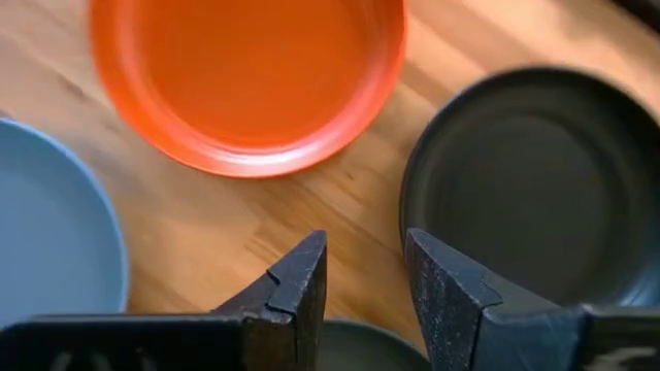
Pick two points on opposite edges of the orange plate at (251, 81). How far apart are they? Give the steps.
Real span ≈ 17.7 cm
Edge pixels: (106, 88), (392, 88)
Span in the image = 392 − 106 = 286 px
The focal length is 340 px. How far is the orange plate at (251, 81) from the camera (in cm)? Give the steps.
Depth = focal length × real span / span in the image = 340 × 17.7 / 286 = 21.0 cm
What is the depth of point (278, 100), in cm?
23.2
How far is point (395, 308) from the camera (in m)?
0.241
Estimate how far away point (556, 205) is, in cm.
23.9
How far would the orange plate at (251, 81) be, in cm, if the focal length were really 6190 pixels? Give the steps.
Depth = focal length × real span / span in the image = 6190 × 17.7 / 286 = 383.1 cm
